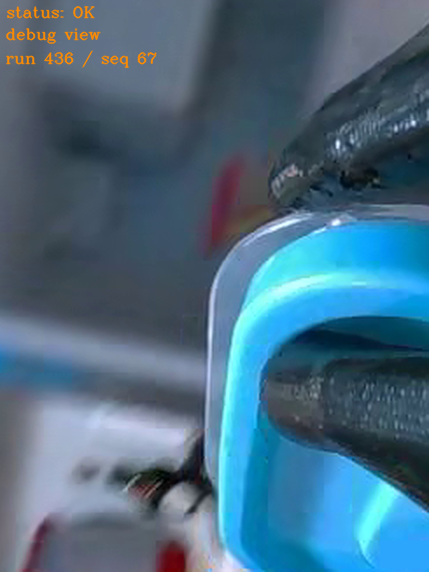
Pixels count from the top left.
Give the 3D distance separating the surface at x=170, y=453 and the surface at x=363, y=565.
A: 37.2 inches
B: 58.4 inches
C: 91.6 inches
A: 37.2 inches

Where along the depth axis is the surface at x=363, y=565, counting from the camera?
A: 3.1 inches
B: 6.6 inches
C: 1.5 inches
B: 6.6 inches

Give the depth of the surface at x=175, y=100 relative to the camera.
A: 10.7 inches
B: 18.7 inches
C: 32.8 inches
B: 18.7 inches

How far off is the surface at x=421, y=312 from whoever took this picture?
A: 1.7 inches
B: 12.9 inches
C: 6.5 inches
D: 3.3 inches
D: 3.3 inches

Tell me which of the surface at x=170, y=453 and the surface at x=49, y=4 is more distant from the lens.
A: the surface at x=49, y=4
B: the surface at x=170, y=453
B: the surface at x=170, y=453

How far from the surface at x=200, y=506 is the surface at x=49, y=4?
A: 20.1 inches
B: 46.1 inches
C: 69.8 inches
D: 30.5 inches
D: 30.5 inches

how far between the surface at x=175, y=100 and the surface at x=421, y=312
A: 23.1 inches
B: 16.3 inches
B: 16.3 inches

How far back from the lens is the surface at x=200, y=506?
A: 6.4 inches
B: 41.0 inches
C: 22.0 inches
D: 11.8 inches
B: 41.0 inches

